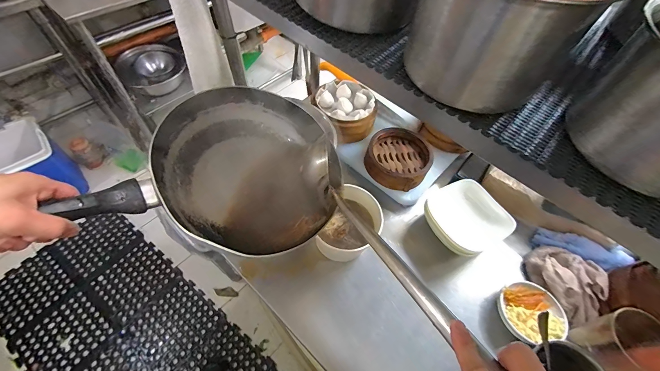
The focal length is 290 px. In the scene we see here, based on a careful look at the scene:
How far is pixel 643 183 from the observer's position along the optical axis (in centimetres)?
20.6

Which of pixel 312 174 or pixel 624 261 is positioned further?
pixel 624 261

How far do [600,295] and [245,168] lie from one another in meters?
0.679

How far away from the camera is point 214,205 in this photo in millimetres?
481

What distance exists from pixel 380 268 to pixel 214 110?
17.13 inches

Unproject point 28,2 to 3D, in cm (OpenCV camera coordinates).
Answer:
(-106.5, -64.7, 103.1)

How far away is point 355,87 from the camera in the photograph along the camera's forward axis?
2.469ft

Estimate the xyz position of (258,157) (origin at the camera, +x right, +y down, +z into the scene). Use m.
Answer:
(-0.132, -0.053, 0.543)

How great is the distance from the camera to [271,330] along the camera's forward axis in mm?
1275

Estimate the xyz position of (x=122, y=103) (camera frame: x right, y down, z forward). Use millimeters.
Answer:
(-1040, -410, 1461)

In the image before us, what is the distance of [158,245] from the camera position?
56.75 inches

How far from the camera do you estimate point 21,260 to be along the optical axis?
1357 mm

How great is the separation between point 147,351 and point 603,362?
1458 mm

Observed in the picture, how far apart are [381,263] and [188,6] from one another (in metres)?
0.564

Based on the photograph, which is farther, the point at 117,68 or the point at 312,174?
the point at 117,68

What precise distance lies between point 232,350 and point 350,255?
94.9 centimetres

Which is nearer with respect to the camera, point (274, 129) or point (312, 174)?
point (312, 174)

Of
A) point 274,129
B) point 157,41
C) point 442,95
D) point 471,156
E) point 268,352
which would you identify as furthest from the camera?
point 157,41

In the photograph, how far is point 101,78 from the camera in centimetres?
139.0

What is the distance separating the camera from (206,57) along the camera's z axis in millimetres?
529

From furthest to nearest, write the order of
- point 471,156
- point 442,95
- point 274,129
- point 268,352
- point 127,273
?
point 127,273 > point 268,352 > point 471,156 > point 274,129 > point 442,95

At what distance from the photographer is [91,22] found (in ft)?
4.609

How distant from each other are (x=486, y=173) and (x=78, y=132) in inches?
80.76
